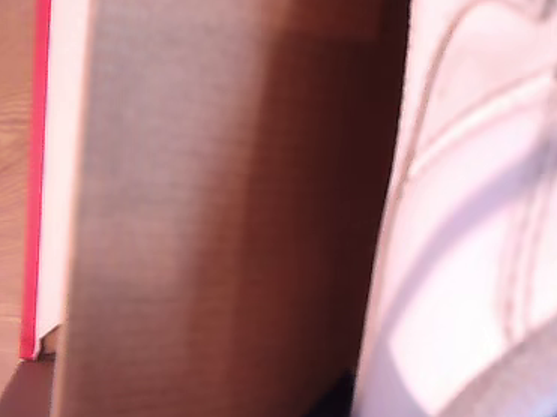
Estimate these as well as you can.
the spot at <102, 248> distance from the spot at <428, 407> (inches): 3
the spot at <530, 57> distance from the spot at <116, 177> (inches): 3
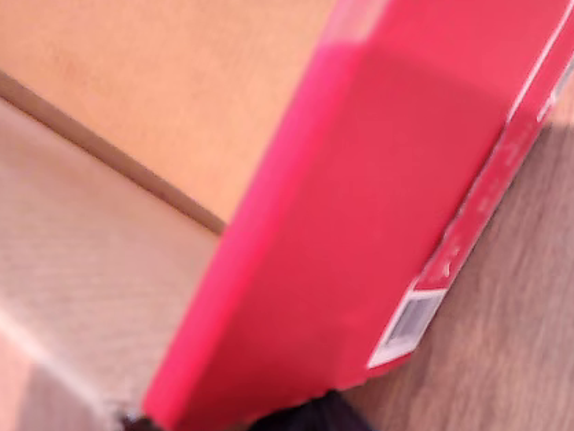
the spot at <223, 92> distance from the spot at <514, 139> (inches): 4
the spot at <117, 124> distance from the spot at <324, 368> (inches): 6
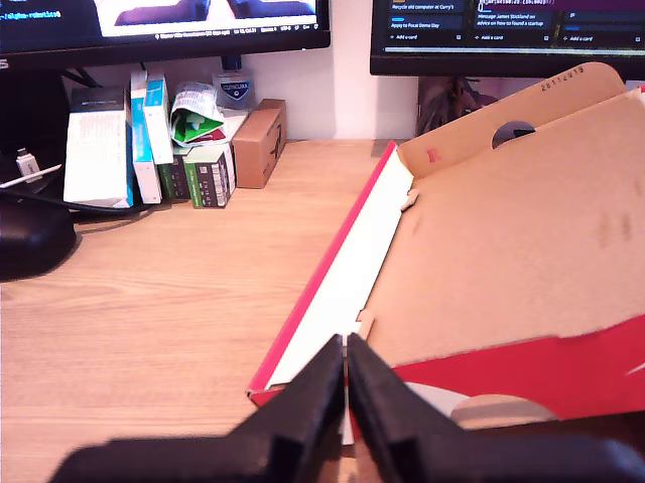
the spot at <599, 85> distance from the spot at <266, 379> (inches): 15
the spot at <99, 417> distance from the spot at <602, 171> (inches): 13
